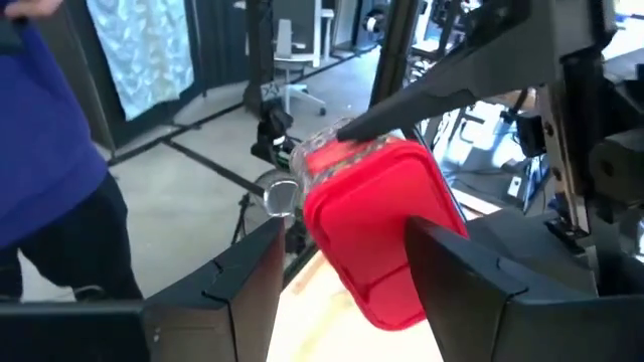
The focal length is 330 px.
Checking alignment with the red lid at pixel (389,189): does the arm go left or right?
Right.
